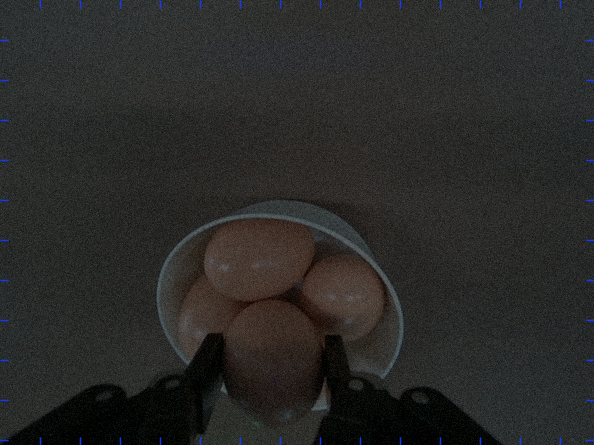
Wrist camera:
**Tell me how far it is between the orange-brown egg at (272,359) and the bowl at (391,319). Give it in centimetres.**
6.4 cm

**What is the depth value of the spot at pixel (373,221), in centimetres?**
18.8 cm

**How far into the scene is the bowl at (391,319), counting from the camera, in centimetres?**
17.3 cm

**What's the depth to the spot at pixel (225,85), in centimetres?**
17.1 cm

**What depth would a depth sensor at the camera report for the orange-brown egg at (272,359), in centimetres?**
14.2 cm

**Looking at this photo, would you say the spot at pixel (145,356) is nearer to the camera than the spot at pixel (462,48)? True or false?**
false

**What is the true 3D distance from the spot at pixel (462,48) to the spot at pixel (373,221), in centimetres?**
8.7 cm

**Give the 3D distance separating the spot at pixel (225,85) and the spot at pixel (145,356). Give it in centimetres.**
20.4 cm

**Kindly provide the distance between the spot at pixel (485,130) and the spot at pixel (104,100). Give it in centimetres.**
18.7 cm

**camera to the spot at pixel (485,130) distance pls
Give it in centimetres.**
16.2 cm

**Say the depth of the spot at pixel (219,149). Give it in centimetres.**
18.5 cm

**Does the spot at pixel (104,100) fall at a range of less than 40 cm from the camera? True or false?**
true

